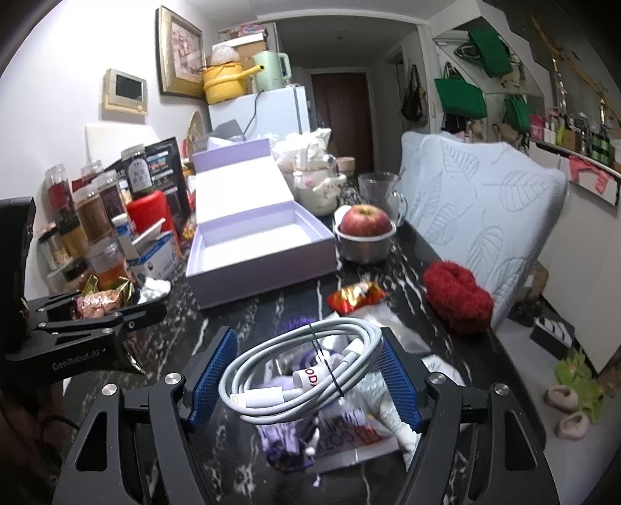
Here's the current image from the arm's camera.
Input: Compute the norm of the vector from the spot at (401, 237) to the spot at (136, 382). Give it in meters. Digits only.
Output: 0.492
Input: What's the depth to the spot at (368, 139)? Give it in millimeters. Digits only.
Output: 3465
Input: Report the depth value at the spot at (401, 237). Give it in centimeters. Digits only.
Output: 43.5
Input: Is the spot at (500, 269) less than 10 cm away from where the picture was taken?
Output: No
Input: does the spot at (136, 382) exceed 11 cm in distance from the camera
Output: Yes
